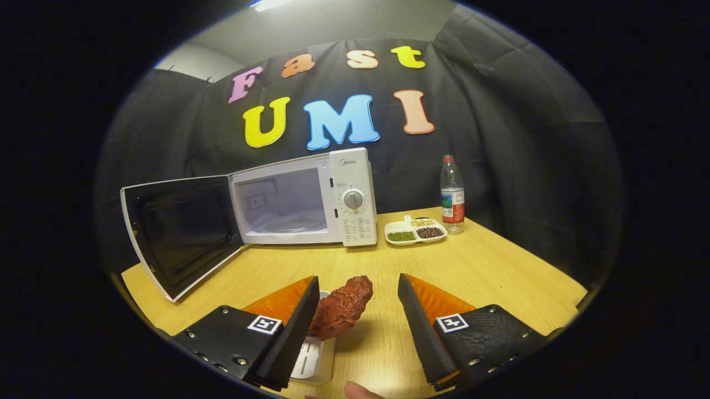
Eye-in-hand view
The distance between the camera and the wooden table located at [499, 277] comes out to 18.5 cm.
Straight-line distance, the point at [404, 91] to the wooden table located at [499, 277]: 98.8 cm.
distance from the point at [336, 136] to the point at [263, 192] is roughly 50.4 cm
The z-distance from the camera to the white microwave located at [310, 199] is 44.1 cm.
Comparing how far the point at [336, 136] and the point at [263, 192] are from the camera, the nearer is the point at [263, 192].
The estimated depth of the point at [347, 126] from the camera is 78.2 cm.
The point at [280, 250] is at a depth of 42.8 cm.
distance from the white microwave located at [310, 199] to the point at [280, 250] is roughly 17.4 cm
